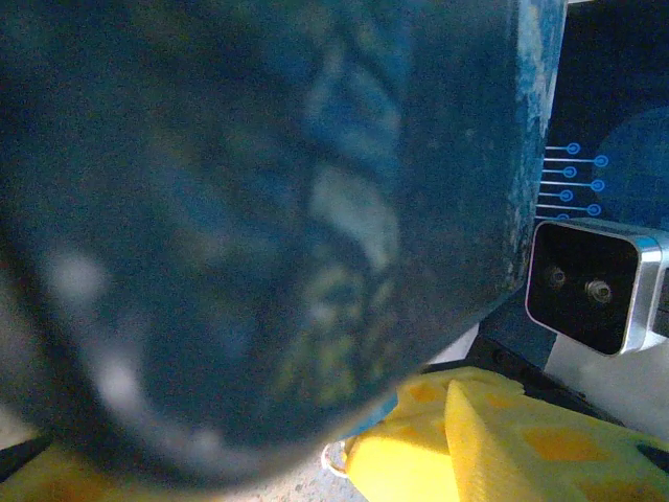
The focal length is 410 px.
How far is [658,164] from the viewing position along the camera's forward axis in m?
0.569

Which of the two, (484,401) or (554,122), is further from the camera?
(554,122)

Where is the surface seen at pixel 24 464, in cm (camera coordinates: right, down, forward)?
(-4.4, 3.0, 5.7)

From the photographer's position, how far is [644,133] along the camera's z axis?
580 mm

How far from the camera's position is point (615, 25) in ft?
1.999

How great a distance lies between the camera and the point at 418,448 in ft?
0.358

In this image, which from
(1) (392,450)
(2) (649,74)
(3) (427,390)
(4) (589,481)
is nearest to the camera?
(4) (589,481)

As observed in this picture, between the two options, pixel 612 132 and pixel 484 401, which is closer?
pixel 484 401

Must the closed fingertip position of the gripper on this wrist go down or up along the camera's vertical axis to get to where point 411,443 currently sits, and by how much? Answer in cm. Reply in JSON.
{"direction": "down", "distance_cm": 1.8}

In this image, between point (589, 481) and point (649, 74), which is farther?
point (649, 74)

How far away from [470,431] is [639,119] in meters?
0.694

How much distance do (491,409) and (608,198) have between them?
649 millimetres

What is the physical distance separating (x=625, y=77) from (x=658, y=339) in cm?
63.6

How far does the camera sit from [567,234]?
0.148 metres

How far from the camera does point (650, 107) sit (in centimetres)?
58.0

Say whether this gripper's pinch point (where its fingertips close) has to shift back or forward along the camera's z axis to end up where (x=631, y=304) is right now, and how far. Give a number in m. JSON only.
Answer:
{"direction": "forward", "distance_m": 0.036}

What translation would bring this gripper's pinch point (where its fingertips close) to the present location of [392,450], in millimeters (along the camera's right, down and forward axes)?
(15, 21, 18)

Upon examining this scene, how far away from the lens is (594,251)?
13.9 centimetres

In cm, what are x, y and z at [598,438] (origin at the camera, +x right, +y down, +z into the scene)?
(4.2, 3.0, 6.4)

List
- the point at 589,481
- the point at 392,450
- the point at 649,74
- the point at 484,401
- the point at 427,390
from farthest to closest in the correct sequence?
the point at 649,74
the point at 427,390
the point at 392,450
the point at 484,401
the point at 589,481

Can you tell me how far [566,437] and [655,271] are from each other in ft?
0.300

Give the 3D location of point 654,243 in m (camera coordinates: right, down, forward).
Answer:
(0.101, -0.002, 0.127)

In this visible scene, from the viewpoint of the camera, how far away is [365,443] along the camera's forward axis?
0.373 feet

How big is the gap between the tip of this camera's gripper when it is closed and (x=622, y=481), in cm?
5.4

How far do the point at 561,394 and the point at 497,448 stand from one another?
95mm

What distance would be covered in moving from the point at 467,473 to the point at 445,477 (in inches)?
1.25

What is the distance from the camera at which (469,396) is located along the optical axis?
79 millimetres
